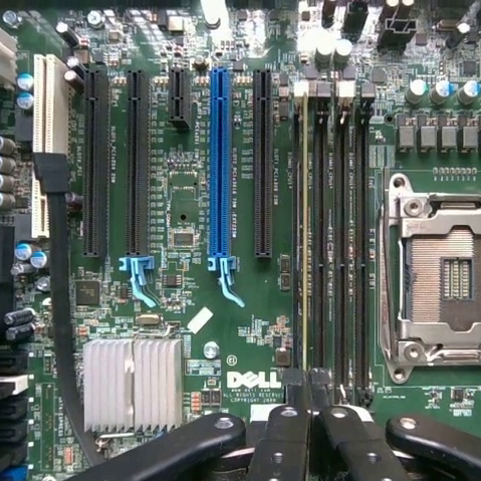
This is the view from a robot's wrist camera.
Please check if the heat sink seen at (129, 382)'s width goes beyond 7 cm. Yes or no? No.
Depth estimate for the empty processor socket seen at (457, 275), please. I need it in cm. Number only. 19.5
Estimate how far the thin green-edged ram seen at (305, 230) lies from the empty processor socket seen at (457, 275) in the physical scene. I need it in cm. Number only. 7.9
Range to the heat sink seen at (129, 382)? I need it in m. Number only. 0.187
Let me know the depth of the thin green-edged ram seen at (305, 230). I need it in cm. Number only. 19.0
